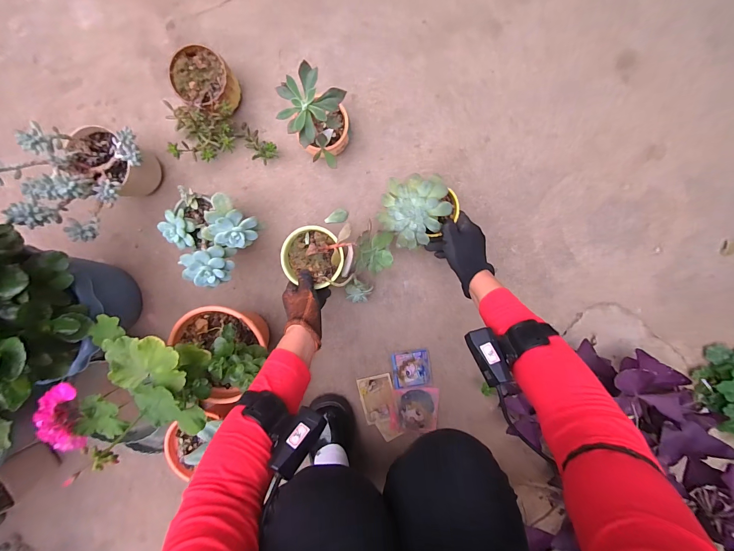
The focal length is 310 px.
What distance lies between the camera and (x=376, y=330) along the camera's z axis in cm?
66.0

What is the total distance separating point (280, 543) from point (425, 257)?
19.22 inches

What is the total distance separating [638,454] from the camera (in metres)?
0.274

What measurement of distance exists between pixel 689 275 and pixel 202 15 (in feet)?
3.501

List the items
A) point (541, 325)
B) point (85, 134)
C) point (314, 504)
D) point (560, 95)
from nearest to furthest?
1. point (314, 504)
2. point (541, 325)
3. point (85, 134)
4. point (560, 95)

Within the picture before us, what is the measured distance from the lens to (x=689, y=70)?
0.567 meters

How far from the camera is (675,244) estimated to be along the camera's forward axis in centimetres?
60.0

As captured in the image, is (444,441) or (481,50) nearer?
(444,441)

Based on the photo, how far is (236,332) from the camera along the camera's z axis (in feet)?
1.837

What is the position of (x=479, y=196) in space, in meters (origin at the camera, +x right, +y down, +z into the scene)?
(0.224, -0.157, 0.620)

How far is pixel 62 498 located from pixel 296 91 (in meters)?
1.034

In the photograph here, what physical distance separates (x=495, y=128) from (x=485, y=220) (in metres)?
0.176

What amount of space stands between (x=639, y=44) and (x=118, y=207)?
103.7 centimetres

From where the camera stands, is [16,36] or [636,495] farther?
[16,36]

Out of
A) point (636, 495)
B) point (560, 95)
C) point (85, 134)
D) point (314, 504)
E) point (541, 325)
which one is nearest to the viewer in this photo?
point (636, 495)

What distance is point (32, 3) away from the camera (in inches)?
23.56

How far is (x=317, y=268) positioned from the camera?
0.555m

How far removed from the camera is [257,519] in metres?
0.306

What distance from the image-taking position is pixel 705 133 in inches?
22.75

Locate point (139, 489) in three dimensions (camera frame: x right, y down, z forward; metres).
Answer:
(-0.524, 0.493, 0.715)

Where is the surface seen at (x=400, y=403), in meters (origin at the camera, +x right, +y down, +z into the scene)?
(0.071, 0.273, 0.663)

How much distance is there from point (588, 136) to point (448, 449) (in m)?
0.622

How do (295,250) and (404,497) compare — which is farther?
(295,250)
